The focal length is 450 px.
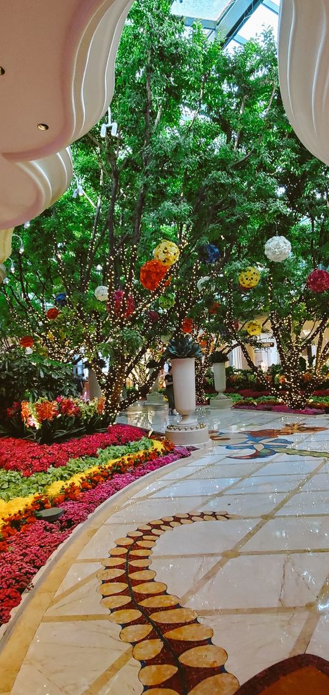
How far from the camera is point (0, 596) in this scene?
2.55m

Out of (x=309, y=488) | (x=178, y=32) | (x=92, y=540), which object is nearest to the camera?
(x=92, y=540)

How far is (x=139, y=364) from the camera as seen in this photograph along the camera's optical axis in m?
15.9

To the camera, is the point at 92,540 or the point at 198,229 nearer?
the point at 92,540

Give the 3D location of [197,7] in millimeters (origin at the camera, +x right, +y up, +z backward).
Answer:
(659, 6829, -9023)

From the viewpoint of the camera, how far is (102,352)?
8258mm

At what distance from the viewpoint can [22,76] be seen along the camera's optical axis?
3337 millimetres

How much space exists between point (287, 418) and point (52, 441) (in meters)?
6.09

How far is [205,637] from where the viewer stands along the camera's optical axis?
2171mm

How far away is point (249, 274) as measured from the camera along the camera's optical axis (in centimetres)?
822

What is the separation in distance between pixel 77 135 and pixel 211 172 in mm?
4794

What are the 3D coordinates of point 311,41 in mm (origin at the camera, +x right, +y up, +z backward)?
(1177, 2433, -3572)

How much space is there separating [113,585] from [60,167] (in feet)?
15.3

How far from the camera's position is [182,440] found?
7.74 meters

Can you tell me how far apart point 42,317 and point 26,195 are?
519 centimetres

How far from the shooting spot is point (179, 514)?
403cm

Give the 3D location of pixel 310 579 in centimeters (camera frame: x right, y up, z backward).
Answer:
(87, -138, -265)

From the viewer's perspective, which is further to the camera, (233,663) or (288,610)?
(288,610)

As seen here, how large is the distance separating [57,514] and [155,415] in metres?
9.43

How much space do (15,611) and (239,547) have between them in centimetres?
154

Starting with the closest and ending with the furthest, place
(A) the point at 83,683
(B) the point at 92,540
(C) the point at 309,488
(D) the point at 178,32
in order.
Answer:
(A) the point at 83,683
(B) the point at 92,540
(C) the point at 309,488
(D) the point at 178,32

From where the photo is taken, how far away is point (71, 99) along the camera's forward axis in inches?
142

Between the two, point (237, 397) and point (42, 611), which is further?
point (237, 397)
